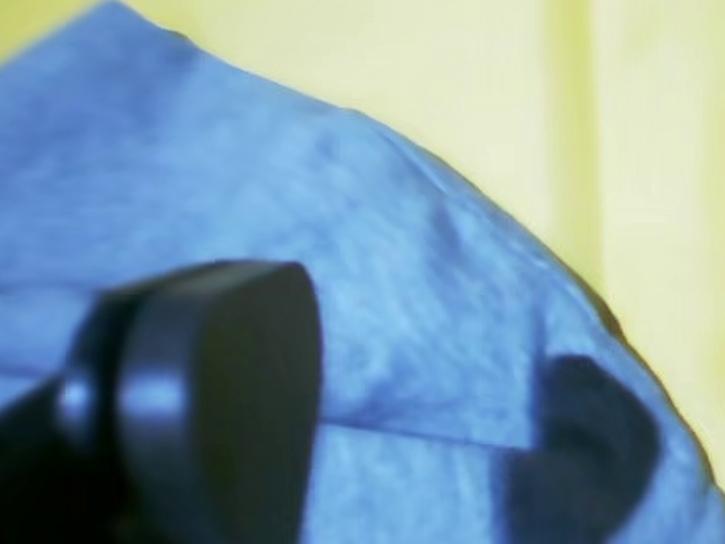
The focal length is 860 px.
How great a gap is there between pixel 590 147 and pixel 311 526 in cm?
11.9

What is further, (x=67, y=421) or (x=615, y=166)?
(x=615, y=166)

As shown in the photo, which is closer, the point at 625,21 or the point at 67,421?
the point at 67,421

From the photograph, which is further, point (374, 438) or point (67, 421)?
point (374, 438)

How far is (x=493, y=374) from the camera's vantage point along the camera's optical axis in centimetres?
19.6

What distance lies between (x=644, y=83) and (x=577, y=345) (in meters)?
0.078

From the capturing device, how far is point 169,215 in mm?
246

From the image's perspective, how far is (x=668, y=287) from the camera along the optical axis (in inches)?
7.97

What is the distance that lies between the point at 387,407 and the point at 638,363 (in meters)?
0.061

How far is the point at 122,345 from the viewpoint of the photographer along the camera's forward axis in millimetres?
78

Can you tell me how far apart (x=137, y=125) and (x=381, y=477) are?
0.125 metres

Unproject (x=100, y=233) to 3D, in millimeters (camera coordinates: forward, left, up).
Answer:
(251, 66, 9)

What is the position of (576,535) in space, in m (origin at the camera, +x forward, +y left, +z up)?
(0.182, -0.047, -0.059)

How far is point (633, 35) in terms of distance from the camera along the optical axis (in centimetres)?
23.0

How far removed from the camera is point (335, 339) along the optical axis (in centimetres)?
20.8

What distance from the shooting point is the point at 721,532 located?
0.174 meters

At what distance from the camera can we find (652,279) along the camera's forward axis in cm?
20.5

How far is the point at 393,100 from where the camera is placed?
254mm

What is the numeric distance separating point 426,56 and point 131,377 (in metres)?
0.196

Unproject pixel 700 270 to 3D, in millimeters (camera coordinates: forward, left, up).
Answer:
(201, -83, 1)

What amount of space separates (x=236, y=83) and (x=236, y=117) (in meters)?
0.017
